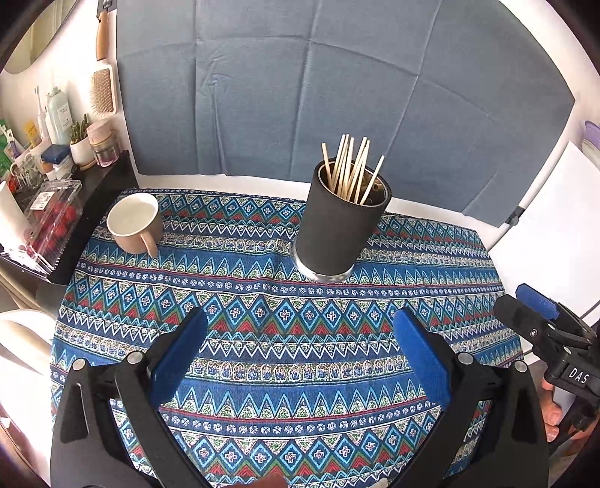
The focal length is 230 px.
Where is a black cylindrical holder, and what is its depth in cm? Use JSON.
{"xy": [336, 228], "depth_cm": 29.4}
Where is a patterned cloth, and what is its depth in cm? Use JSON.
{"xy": [299, 383], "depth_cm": 26.4}
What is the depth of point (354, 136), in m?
0.42
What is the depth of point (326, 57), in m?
0.29
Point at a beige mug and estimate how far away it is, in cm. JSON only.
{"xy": [134, 222], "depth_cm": 31.5}
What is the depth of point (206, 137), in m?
0.41
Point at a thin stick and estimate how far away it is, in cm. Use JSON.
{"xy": [365, 195], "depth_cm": 32.0}
